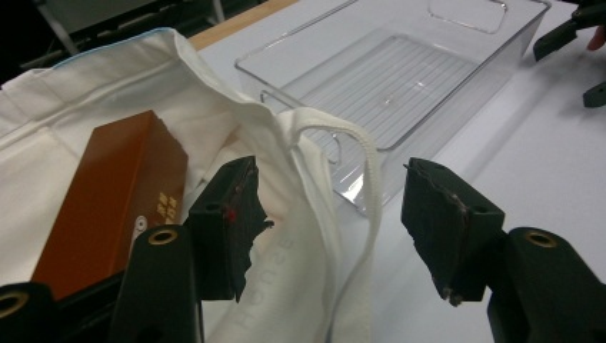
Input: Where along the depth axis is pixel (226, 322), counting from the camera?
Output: 16.2 cm.
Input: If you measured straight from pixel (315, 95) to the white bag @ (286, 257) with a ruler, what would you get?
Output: 21.8 cm.
